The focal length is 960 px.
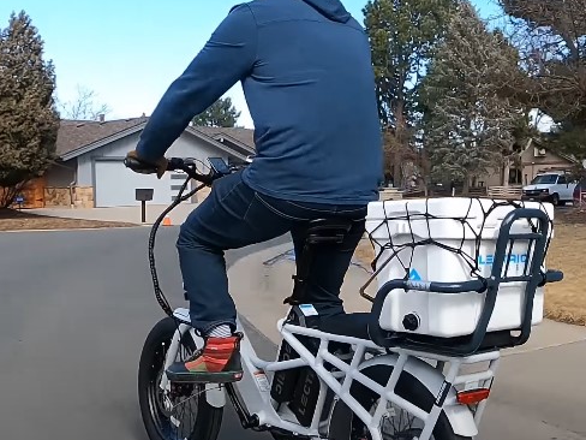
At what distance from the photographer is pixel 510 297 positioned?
339 centimetres

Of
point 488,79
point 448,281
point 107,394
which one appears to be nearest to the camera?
point 448,281

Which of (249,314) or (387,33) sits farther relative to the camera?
(387,33)

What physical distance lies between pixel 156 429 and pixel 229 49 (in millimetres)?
2154

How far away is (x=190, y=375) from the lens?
13.8 ft

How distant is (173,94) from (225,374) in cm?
119

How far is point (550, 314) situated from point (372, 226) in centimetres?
616

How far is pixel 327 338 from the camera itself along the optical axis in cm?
386

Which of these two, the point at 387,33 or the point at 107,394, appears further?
the point at 387,33

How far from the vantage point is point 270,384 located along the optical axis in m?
4.18

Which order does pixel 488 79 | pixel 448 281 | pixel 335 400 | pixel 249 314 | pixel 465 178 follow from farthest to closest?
pixel 465 178 → pixel 488 79 → pixel 249 314 → pixel 335 400 → pixel 448 281

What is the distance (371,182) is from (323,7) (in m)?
0.73

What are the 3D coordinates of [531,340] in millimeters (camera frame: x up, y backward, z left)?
(-1032, -8046, -2034)

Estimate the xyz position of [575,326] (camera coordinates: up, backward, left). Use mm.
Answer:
(-985, -8685, -2615)

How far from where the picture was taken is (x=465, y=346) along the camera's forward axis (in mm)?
3265

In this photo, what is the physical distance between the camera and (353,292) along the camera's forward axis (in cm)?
1118

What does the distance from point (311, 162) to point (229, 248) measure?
60 cm

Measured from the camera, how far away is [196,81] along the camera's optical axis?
389 cm

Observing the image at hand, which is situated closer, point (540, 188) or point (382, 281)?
point (382, 281)

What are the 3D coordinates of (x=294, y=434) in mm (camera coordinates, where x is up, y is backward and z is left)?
(-902, -4040, -8)

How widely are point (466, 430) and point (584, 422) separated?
2.71 m

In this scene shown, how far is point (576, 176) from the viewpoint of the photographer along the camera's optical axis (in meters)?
48.8

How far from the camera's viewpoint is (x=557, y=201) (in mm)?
44897
